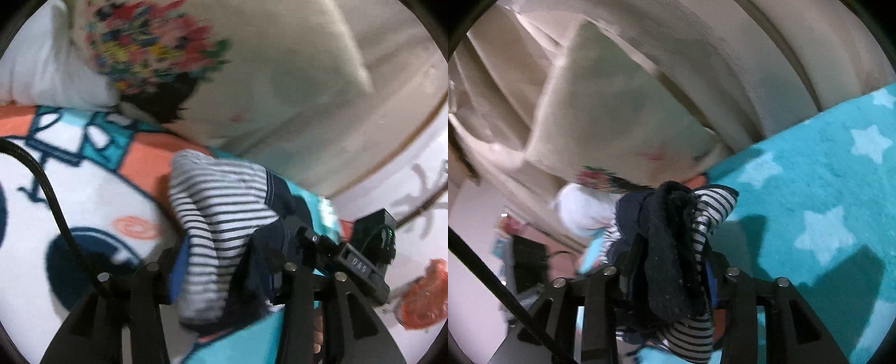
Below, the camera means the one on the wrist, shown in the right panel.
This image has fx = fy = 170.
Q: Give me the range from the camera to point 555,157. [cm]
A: Roughly 23.9 cm.
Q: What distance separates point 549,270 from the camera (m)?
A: Close to 0.197 m.
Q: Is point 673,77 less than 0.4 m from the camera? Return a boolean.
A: True
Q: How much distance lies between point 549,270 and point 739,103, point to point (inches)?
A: Estimated: 14.7 in.
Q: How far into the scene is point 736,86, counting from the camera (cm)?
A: It's roughly 17.8 cm from the lens.
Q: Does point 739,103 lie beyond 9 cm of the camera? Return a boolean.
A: True
